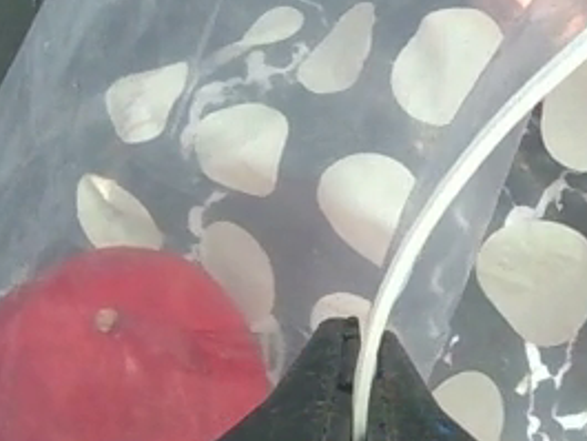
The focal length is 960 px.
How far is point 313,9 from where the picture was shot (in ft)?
0.66

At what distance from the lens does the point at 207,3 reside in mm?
213

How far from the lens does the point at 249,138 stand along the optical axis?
0.656 ft

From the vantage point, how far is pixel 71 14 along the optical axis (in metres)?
0.31

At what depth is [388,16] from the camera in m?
0.19

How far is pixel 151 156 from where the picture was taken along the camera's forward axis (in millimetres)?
207

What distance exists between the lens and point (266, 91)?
0.20m

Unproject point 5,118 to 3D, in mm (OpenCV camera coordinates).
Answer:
(-90, -32, 311)

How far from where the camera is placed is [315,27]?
0.20 meters

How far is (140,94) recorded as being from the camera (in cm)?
21.3

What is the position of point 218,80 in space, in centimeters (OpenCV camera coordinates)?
(-1.5, -3.0, 20.6)
